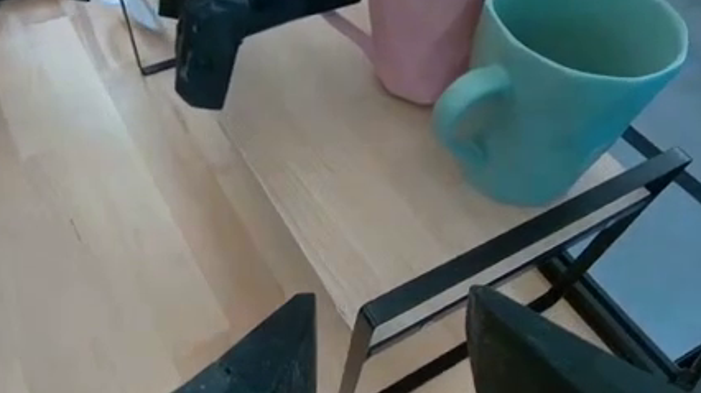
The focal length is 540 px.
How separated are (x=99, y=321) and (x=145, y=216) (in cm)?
9.7

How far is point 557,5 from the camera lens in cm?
26.7

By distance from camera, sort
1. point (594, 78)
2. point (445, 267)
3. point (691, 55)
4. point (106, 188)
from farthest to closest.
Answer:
point (691, 55) → point (106, 188) → point (445, 267) → point (594, 78)

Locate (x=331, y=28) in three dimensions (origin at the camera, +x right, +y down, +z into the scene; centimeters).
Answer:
(-1.3, -11.4, 37.5)

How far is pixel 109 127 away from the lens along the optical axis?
501 millimetres

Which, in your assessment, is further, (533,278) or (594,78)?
(533,278)

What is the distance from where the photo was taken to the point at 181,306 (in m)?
0.398

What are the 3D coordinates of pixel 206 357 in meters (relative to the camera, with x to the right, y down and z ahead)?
(-0.103, 0.116, 0.376)

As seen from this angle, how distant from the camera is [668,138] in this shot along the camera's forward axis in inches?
69.03

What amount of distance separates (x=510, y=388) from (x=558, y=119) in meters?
0.171

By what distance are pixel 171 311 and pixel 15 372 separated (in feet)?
0.364

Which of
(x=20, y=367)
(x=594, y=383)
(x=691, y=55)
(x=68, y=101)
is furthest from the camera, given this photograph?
(x=691, y=55)

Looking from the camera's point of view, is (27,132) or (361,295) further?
(27,132)

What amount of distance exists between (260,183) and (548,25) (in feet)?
0.544

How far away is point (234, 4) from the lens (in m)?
0.202

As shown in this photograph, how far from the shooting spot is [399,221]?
0.921 ft

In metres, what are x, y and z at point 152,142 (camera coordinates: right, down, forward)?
(-0.183, -0.050, 0.494)

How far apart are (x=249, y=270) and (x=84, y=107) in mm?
245

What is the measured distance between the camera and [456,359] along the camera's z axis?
39.2 centimetres

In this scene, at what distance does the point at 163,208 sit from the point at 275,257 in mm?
107

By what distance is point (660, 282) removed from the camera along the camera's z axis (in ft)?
4.646

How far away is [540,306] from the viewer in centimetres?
42.3

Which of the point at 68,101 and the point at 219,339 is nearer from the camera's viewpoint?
the point at 219,339
